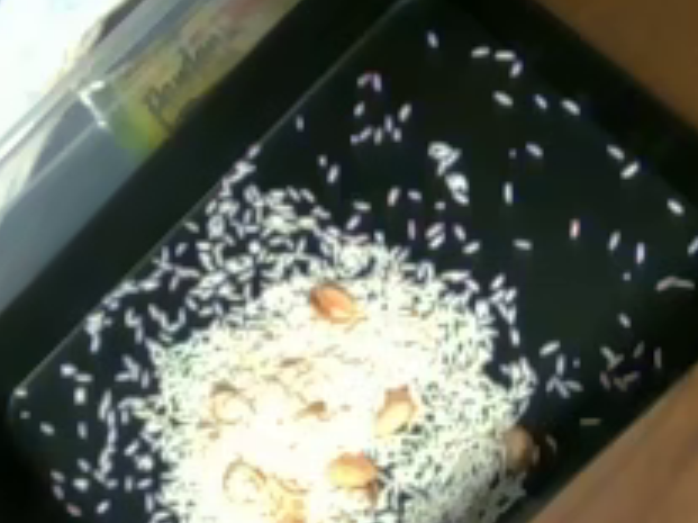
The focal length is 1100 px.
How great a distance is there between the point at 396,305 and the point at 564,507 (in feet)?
0.30

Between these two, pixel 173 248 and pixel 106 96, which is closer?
pixel 106 96

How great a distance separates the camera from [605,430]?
0.39m

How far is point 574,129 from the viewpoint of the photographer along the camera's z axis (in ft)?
1.35

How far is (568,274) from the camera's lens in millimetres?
402

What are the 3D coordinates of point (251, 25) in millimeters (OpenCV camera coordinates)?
(-39, -91, 424)

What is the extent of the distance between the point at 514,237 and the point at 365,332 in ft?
0.21

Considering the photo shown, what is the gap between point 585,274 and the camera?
15.79 inches

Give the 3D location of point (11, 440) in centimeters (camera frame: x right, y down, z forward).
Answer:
(-13.9, 7.4, 43.7)

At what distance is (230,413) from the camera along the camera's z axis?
0.42m

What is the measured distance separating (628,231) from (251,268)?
0.455 feet

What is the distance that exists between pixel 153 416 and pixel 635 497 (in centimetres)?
17.8

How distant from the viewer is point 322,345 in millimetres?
415

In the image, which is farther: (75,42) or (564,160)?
(75,42)

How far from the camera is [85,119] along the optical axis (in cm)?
40.1

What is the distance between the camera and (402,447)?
1.317 ft

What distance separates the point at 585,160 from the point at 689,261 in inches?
1.99

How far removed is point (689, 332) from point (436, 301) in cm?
8.6

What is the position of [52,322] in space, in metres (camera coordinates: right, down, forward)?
(-0.121, 0.025, 0.435)

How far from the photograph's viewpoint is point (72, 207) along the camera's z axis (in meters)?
0.42

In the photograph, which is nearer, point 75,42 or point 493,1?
point 493,1
